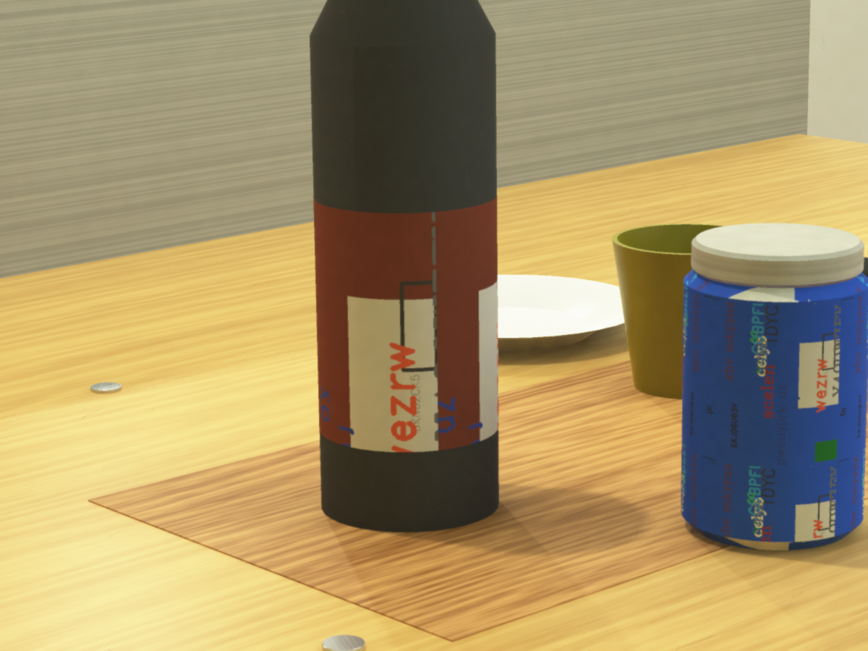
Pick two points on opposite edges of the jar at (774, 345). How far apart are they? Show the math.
Physical size: about 15.5 cm
Endpoints: (773, 550), (776, 223)
Size in the image = sqrt((776 - 773)^2 + (550 - 223)^2) = 327 px
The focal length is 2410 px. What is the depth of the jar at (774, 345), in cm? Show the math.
Depth = focal length * physical size / size in the image = 2410 * 15.5 / 327 = 114.2 cm
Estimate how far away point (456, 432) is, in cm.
114.4
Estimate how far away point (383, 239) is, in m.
1.116
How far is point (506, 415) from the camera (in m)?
1.345
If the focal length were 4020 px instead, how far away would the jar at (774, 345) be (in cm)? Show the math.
Depth = focal length * physical size / size in the image = 4020 * 15.5 / 327 = 190.6 cm
